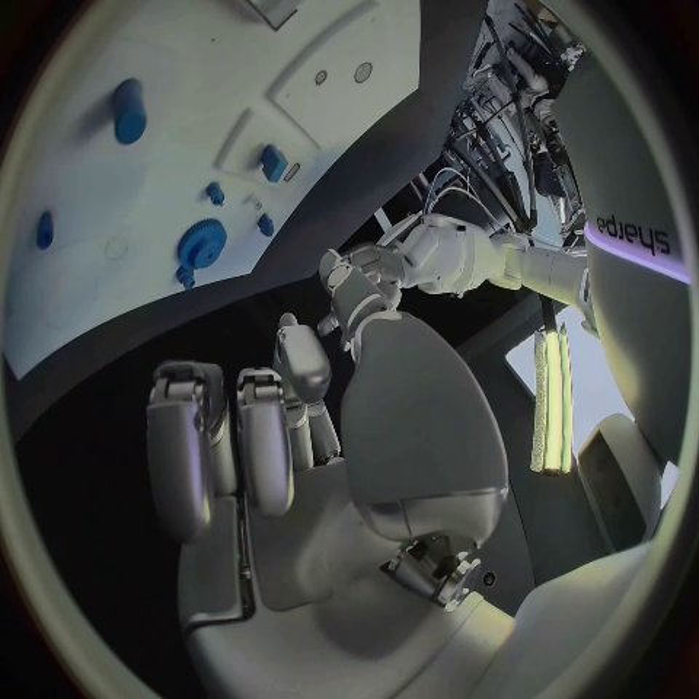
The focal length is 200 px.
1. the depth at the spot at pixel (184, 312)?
270 mm
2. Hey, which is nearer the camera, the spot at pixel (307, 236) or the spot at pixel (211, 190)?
the spot at pixel (211, 190)
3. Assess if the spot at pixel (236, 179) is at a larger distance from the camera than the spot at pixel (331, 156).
no
